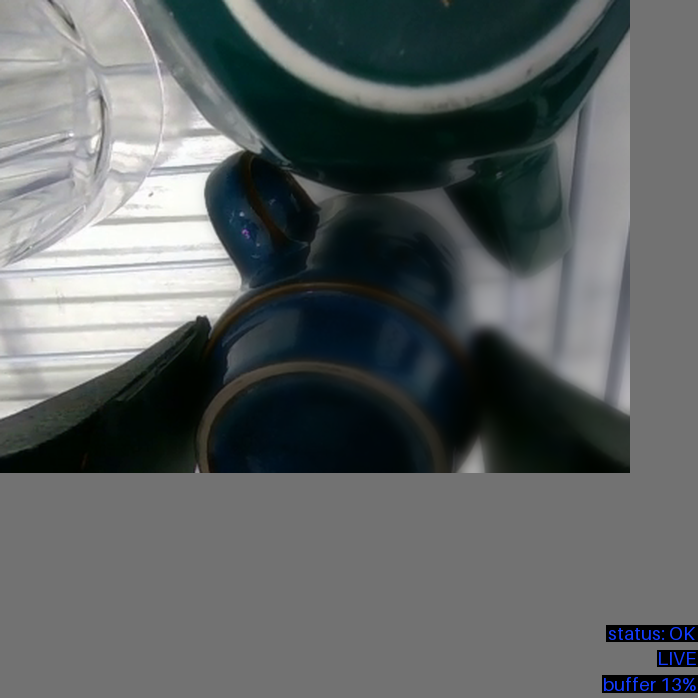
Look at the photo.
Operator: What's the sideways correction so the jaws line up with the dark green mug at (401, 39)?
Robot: Right 0.010 m.
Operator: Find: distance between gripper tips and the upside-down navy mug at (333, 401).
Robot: 0.046 m.
